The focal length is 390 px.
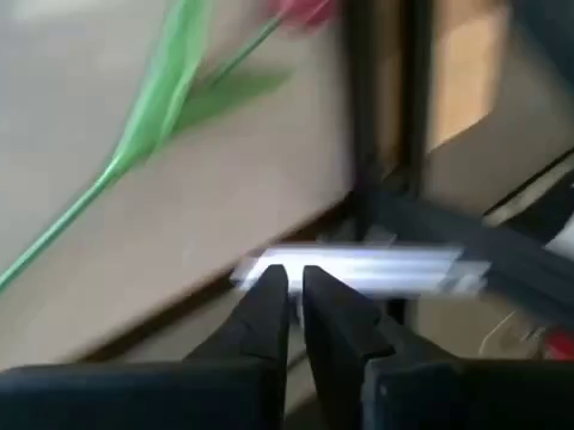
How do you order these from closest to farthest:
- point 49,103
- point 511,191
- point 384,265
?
point 49,103 < point 384,265 < point 511,191

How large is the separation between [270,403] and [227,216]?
20.9 cm

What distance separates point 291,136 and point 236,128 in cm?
4.2

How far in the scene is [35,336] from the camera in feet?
0.639

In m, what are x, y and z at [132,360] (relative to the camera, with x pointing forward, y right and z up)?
(0.239, -0.098, -0.092)

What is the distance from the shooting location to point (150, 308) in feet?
0.767

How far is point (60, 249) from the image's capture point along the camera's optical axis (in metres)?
0.185

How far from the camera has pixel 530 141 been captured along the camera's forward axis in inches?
101.17

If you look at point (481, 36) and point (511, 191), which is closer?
point (481, 36)

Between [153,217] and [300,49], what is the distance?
0.129 meters

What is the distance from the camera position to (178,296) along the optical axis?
24.4 cm

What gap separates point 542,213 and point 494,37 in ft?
8.205

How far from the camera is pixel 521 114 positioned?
2.342 m

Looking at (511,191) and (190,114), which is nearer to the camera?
(190,114)

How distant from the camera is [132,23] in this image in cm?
16.6

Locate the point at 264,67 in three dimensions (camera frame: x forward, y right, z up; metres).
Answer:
(0.216, -0.013, 0.083)

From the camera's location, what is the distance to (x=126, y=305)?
222mm
